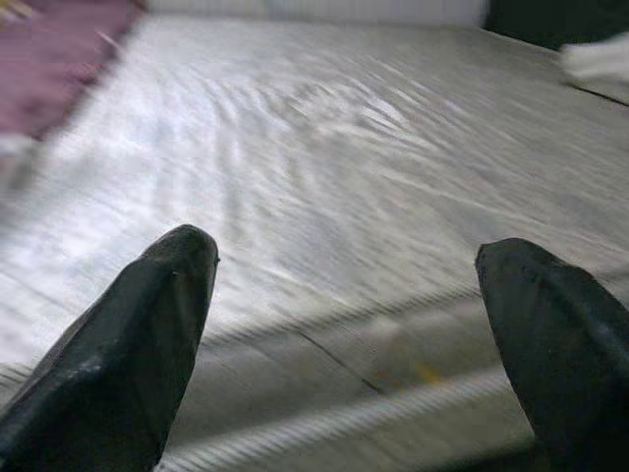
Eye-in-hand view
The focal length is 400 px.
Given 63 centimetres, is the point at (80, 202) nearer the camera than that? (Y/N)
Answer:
Y
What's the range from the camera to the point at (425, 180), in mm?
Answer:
448 millimetres
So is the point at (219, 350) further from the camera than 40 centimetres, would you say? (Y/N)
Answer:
N
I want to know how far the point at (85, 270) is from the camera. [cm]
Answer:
28.1 centimetres
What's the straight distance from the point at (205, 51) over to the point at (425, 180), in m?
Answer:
0.674 metres
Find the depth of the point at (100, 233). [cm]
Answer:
32.0 centimetres
